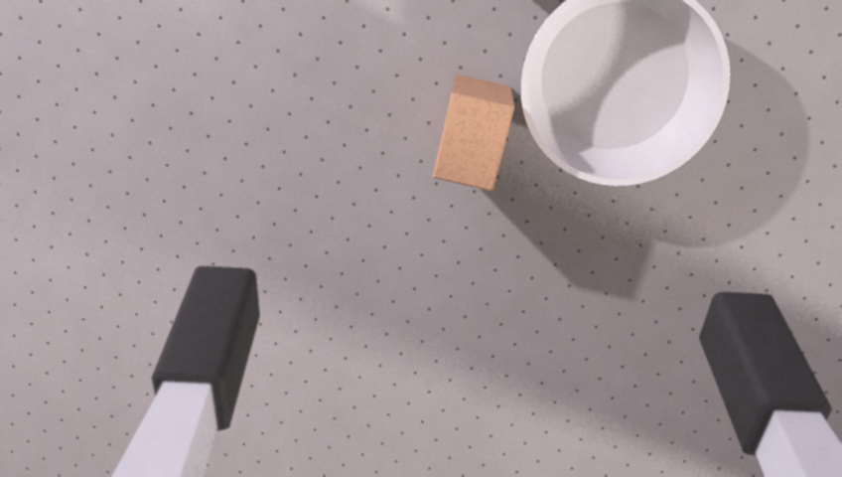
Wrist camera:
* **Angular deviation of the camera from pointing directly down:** 20°
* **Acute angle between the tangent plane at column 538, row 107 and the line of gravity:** 22°
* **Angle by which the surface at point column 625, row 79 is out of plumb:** 90°
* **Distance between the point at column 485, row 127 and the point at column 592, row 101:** 0.06 m
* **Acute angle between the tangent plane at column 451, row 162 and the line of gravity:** 90°
